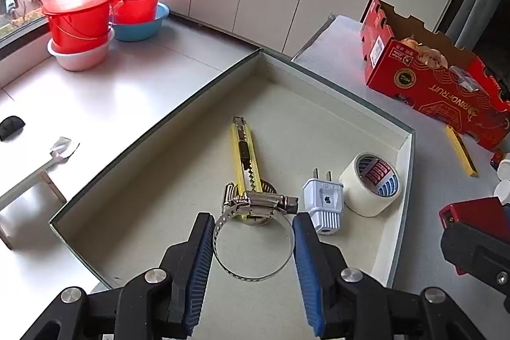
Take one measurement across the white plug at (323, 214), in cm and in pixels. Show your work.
Real span ≈ 4.4 cm
Edge pixels: (322, 179), (324, 235)
Span in the image = √((324 - 322)² + (235 - 179)²) = 56 px
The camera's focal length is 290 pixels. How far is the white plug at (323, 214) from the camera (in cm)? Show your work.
Depth = focal length · real span / span in the image = 290 · 4.4 / 56 = 22.8 cm
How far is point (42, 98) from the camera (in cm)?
91.7
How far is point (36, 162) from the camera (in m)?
0.547
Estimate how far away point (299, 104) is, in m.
0.317
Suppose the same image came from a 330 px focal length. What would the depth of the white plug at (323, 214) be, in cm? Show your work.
Depth = focal length · real span / span in the image = 330 · 4.4 / 56 = 25.9 cm
